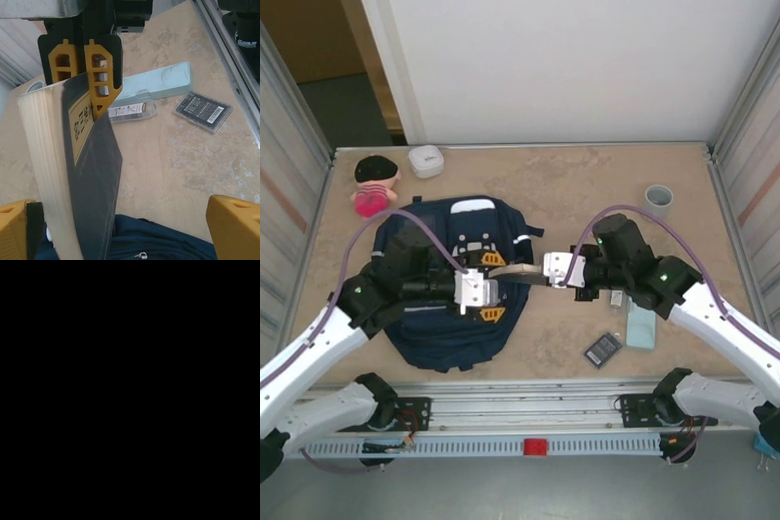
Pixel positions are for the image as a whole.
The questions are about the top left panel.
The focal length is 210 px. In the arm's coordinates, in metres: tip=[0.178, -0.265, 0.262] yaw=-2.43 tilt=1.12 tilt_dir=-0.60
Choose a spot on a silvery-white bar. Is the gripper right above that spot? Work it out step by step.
Silvery-white bar: at (131, 111)
Spot straight below the gripper: (209, 248)
Error right in the picture ≈ -0.101 m
Error up in the picture ≈ 0.255 m
Picture right, in the arm's axes = (cos(yaw), sin(yaw)) = (cos(-2.43), sin(-2.43)) = (-0.757, -0.653)
Picture up, in the arm's axes = (-sin(yaw), cos(yaw)) = (0.653, -0.757)
Move = error right × picture right + error up × picture up = -0.101 × (-0.757, -0.653) + 0.255 × (0.653, -0.757) = (0.243, -0.127) m
New position = tip + move = (0.178, -0.265) + (0.243, -0.127) = (0.421, -0.392) m
Distance to move = √(0.243² + (-0.127)²) = 0.274 m
Lined up (within 0.02 m)? 0.274 ≥ 0.02, so no
